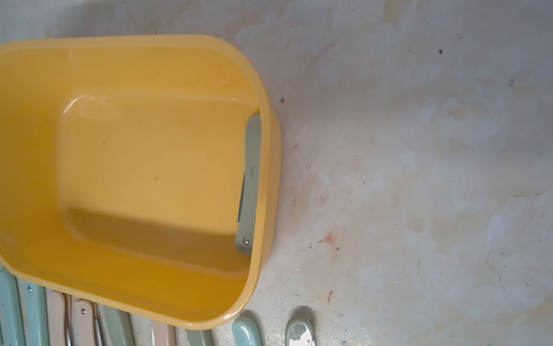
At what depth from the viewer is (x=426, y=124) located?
0.195 metres

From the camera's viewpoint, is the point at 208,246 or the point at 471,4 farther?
the point at 208,246

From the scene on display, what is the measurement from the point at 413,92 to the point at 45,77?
0.904 feet

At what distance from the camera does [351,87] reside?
0.209 metres

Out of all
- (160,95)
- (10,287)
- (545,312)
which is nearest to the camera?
(545,312)

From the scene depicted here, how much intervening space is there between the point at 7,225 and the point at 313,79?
26.6 cm

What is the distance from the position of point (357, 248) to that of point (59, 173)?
0.271 meters

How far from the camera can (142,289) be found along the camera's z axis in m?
0.204

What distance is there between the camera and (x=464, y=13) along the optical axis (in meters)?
0.189

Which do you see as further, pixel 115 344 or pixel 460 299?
pixel 115 344

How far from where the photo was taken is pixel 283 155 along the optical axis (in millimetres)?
222

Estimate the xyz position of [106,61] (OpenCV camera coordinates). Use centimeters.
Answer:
(-12.0, -7.1, 21.4)

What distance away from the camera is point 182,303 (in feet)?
0.628

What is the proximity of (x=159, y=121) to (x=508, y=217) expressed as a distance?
26.0 cm

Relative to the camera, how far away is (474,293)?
0.185 metres

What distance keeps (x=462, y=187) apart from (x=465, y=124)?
0.120 feet

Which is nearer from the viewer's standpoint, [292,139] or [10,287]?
[292,139]

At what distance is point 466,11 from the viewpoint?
189 millimetres

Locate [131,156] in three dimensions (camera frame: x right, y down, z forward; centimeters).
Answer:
(-12.9, -1.2, 25.9)

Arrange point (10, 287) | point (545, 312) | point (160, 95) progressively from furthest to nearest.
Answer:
point (10, 287) → point (160, 95) → point (545, 312)

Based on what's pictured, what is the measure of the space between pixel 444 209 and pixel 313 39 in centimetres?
14.0

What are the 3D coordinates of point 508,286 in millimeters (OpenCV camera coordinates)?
(148, 68, 179)

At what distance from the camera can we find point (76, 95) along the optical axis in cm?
26.4
